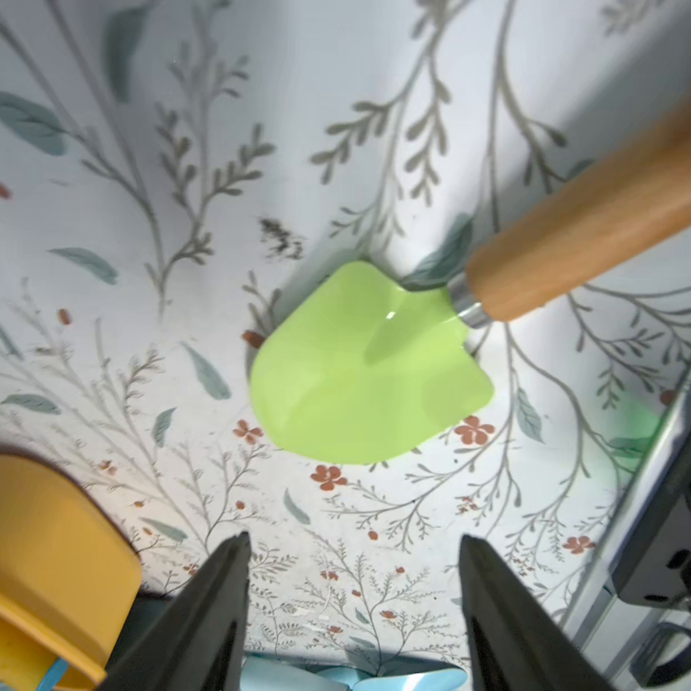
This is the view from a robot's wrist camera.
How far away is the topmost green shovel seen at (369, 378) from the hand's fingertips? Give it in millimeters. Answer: 71 mm
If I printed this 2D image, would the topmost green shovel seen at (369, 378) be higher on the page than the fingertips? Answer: yes
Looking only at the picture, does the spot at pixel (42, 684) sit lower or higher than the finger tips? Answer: lower
